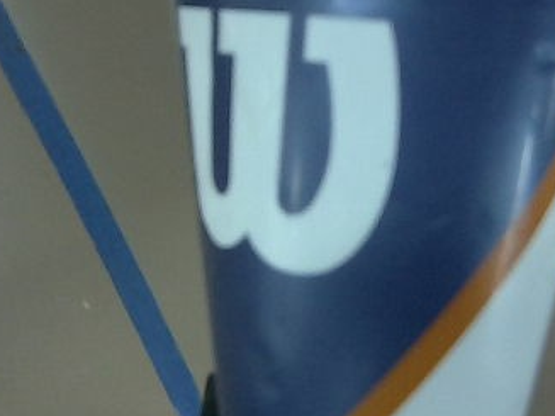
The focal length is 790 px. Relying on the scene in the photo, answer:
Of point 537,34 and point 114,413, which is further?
point 114,413

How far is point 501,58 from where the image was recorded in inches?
3.80

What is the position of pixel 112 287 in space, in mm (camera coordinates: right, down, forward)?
(-55, 27, 269)

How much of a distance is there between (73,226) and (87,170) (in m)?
0.019

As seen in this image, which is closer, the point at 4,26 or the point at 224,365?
the point at 224,365

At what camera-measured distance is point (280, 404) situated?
0.113 metres

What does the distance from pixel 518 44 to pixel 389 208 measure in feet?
0.085

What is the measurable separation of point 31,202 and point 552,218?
0.197 m

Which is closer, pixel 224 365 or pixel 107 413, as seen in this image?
pixel 224 365

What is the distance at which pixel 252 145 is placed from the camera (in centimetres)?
10.4

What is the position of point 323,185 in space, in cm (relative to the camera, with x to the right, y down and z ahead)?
(0.6, -0.3, 10.1)

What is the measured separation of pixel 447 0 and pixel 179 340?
0.199 metres

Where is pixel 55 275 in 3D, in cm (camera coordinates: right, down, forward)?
(-7.4, 2.2, 26.7)

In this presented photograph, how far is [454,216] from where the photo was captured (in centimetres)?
10.2

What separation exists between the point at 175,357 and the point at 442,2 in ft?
0.661

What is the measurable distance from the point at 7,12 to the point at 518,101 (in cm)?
20.8

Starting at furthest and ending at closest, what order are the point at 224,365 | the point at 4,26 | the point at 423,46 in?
the point at 4,26 > the point at 224,365 > the point at 423,46

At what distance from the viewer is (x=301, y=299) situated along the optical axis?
0.107m

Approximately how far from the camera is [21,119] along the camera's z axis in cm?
26.3

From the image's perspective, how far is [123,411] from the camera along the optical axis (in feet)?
0.892

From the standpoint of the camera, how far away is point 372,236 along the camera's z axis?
102 millimetres

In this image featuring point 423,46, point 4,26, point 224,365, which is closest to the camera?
point 423,46

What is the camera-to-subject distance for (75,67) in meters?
0.263
